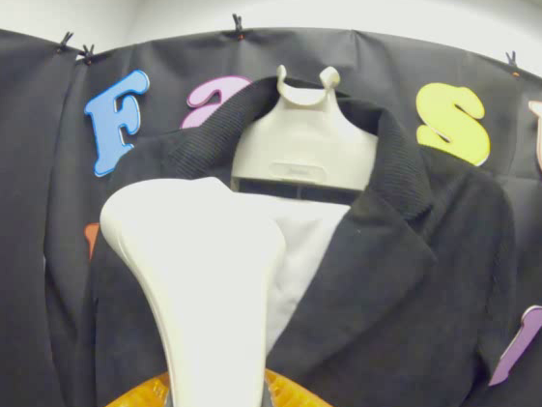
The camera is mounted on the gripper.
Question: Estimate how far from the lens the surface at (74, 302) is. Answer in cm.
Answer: 74.6

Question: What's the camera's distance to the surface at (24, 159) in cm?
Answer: 70.9

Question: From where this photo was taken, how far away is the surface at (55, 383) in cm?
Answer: 67.8

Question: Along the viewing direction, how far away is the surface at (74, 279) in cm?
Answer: 76.1

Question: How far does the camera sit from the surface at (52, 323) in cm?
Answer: 74.2

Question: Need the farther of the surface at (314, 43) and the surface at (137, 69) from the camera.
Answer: surface at (137, 69)

